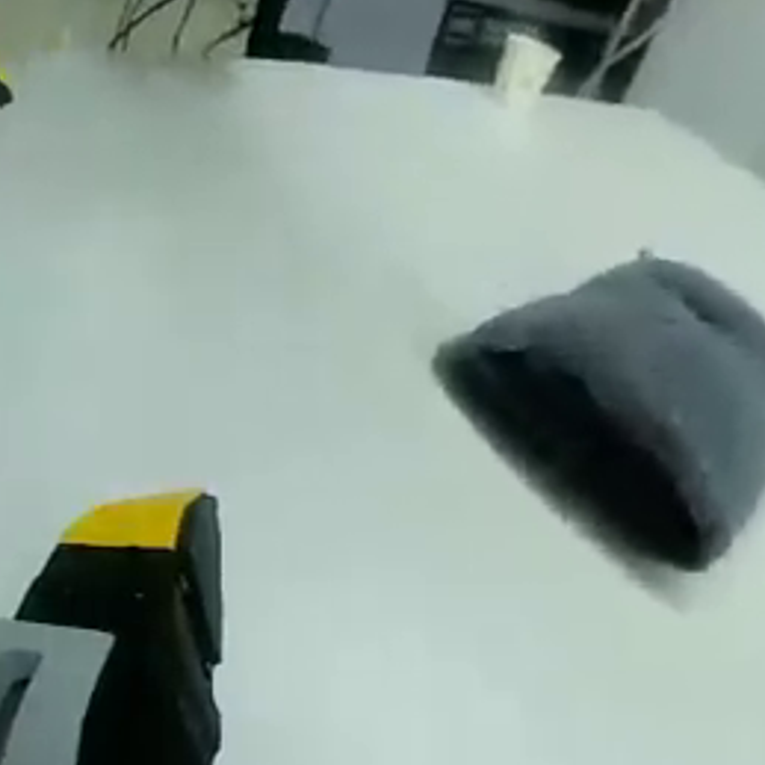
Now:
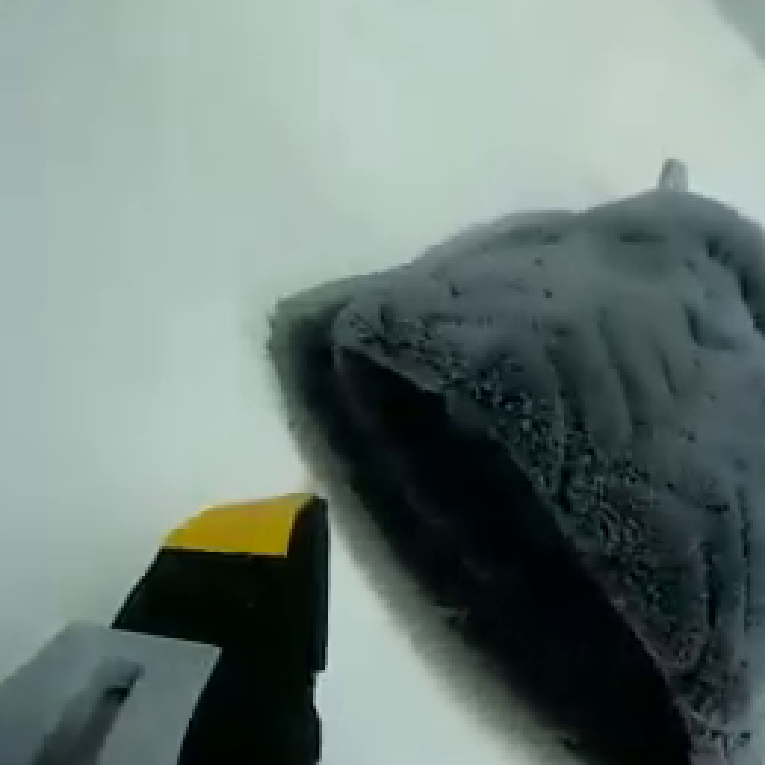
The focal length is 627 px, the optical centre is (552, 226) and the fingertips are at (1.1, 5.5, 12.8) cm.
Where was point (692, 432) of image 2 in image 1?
[667, 373]
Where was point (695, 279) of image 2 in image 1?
[654, 299]
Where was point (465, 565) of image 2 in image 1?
[559, 445]
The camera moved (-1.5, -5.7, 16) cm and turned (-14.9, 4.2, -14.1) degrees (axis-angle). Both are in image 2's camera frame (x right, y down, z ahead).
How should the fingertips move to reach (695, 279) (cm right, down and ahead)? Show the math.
Same point in image 1: (654, 299)
Lens distortion: small
Corrected for the turn = (654, 299) rotated by (14.9, -4.2, 14.1) degrees = (607, 154)
Parallax in y = 154 - 279 = -125 px
Pixels from centre = 154 - 226 = -72 px
Depth = (focal length * move down - pixels from centre * move ahead) / parallax = (627 * (-5.7) - (-72) * 16) / (-125) = (-3573.9 - (-1152)) / (-125) = -2421.9 / (-125) = 19.4 cm
Right of the camera = (x - centre x) * depth / focal length = (695 - 552) * 19.4 / 627 = 4.4 cm
Down from the camera = (y - centre y) * depth / focal length = (279 - 226) * 19.4 / 627 = 1.6 cm
Offset = (right, down, depth) - fingertips = (4.4, 1.6, 19.4) - (1.1, 5.5, 12.8) = (3.3, -3.9, 6.6) cm
Between the fingers? no
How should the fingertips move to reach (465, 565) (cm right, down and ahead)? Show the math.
Same point in image 1: (559, 445)
Lens distortion: significant, but it mostly cancels in the depth
Corrected for the turn = (559, 445) rotated by (14.9, -4.2, 14.1) degrees = (482, 266)
Parallax in y = 266 - 565 = -299 px
Pixels from centre = 266 - 226 = 40 px
Depth = (focal length * move down - pixels from centre * move ahead) / parallax = (627 * (-5.7) - 40 * 16) / (-299) = (-3573.9 - 640) / (-299) = -4213.9 / (-299) = 14.1 cm
Right of the camera ~ -2.2 cm
Down from the camera ~ 8.6 cm
Offset = (right, down, depth) - fingertips = (-2.2, 8.6, 14.1) - (1.1, 5.5, 12.8) = (-3.3, 3.1, 1.3) cm
Between the fingers? no
